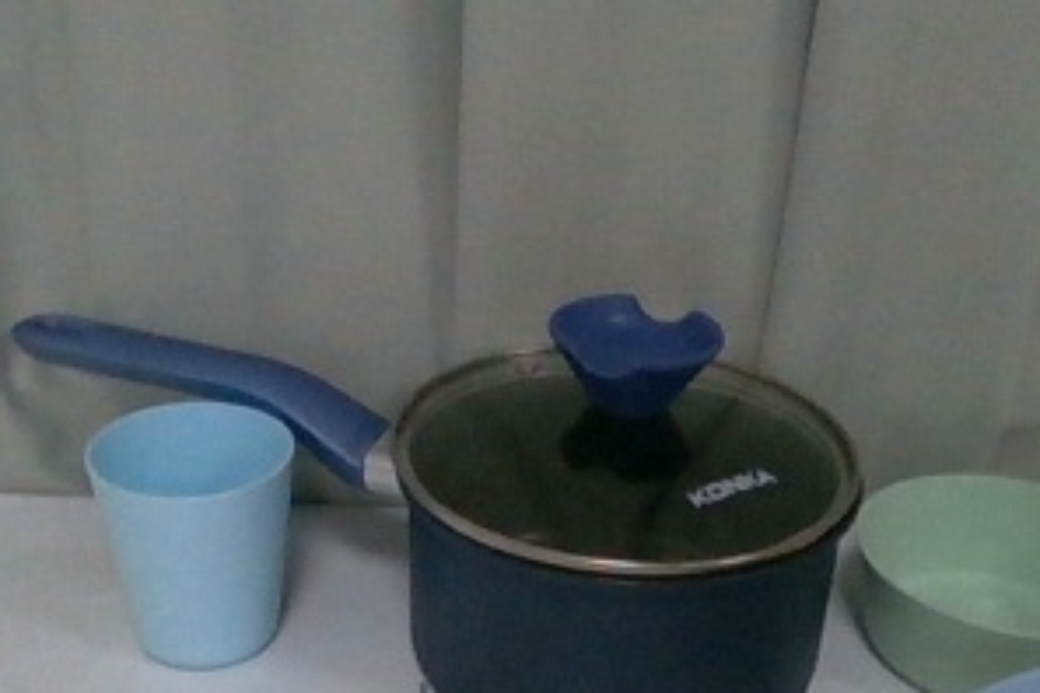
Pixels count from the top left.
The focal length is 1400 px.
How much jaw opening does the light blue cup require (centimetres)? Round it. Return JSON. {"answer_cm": 6}
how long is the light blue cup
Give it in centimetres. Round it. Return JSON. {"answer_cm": 10}
